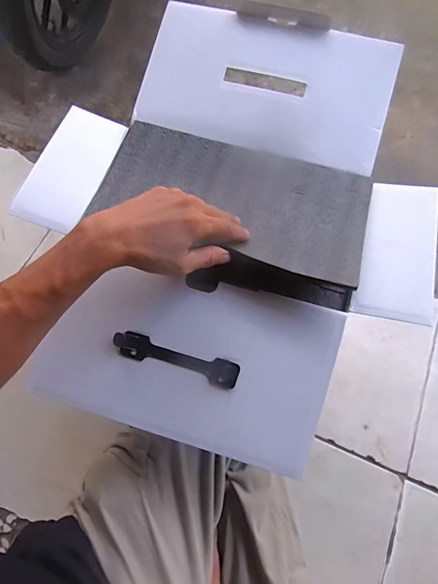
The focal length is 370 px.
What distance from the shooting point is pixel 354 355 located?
2.233 feet

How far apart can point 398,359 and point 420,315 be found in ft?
1.065

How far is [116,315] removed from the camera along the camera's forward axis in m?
0.410

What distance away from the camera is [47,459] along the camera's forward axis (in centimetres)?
59.0

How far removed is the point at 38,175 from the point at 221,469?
0.444 meters

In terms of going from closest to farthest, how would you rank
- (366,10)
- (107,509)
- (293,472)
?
(293,472)
(107,509)
(366,10)

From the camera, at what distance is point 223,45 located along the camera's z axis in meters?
0.503

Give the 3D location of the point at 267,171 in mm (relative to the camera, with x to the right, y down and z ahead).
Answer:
(61, -153, 480)

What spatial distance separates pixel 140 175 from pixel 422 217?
348 mm

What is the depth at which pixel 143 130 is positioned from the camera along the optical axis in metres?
0.500

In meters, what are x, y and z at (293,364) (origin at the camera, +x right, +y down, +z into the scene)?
(0.079, 0.079, 0.398)

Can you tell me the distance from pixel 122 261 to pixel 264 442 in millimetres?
245

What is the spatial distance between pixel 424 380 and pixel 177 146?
22.88 inches

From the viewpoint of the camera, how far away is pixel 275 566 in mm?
492

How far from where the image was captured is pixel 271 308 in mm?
410

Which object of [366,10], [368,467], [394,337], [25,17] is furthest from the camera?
[366,10]

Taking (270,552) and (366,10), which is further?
(366,10)

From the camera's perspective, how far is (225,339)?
1.344 feet

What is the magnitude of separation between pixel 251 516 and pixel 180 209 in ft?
1.378

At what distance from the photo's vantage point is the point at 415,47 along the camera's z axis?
1241 mm

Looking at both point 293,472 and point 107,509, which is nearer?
point 293,472

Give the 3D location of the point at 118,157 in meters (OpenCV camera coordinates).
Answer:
(-0.133, -0.177, 0.488)
